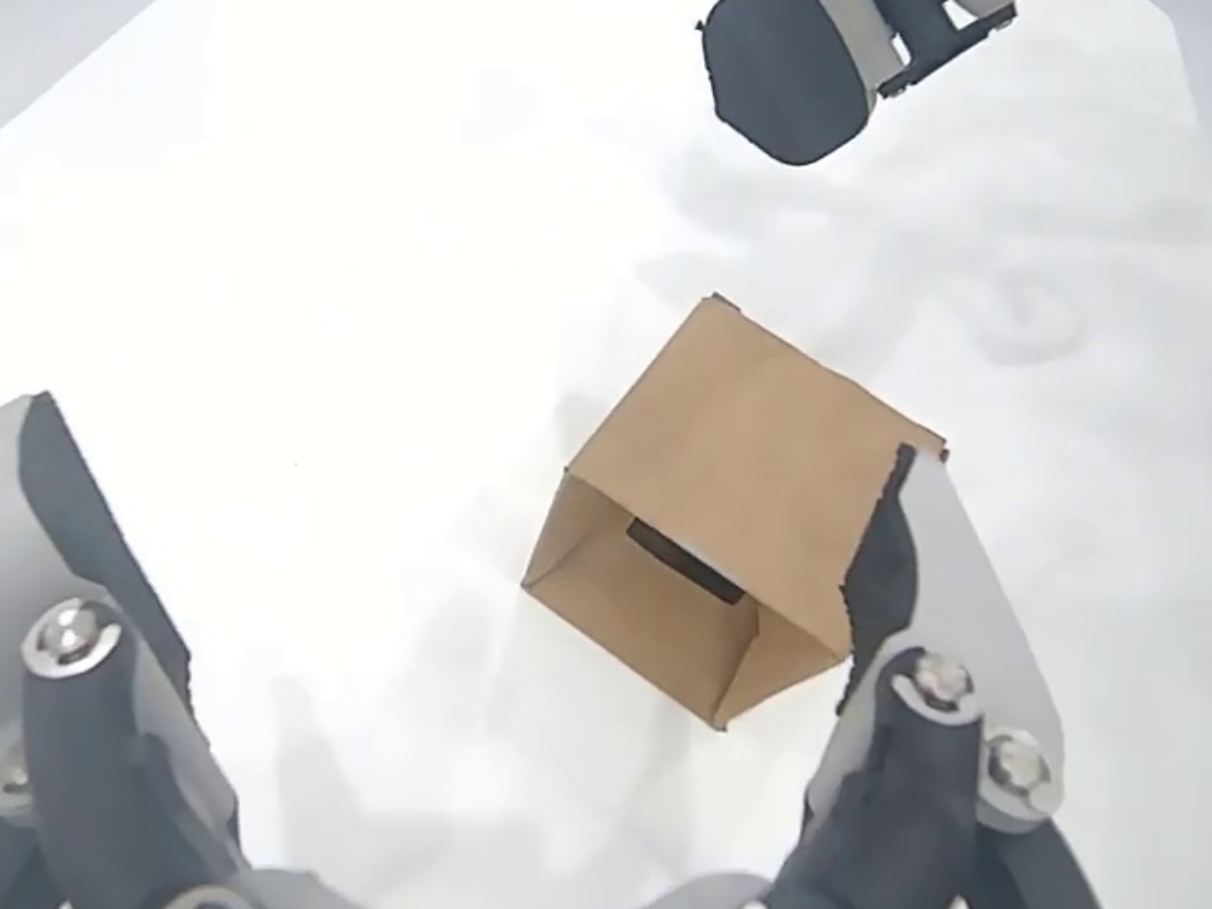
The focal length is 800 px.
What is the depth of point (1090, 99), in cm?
48.5
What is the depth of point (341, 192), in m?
0.354
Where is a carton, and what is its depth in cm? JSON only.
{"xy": [738, 524], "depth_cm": 19.4}
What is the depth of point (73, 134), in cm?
35.4
